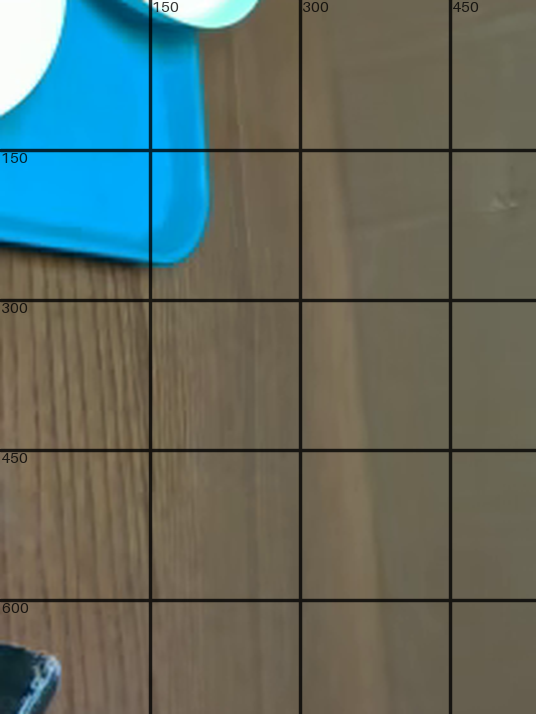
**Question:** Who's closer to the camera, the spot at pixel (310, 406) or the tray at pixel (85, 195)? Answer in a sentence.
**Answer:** Between the spot at pixel (310, 406) and the tray at pixel (85, 195), the one more in the foreground is the tray at pixel (85, 195).

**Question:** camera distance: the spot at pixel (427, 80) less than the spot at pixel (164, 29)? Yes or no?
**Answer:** no

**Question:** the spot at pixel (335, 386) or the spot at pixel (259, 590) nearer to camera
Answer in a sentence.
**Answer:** Of the two, the spot at pixel (335, 386) and the spot at pixel (259, 590), the one nearest the camera is the spot at pixel (259, 590).

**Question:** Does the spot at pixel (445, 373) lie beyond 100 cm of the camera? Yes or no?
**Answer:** no

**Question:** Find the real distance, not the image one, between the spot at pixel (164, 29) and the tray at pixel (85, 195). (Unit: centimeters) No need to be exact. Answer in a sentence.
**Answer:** The direct distance between the spot at pixel (164, 29) and the tray at pixel (85, 195) works out to 13 cm.

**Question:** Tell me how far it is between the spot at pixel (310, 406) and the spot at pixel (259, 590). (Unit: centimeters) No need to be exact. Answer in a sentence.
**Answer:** Taking depth into account, the spot at pixel (310, 406) and the spot at pixel (259, 590) are 12 cm apart.

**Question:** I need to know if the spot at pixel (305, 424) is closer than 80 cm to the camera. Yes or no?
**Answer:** yes

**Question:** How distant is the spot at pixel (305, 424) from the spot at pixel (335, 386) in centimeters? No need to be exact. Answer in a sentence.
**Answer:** A straight line from the spot at pixel (335, 386) to the spot at pixel (305, 424) would be 5 cm long.

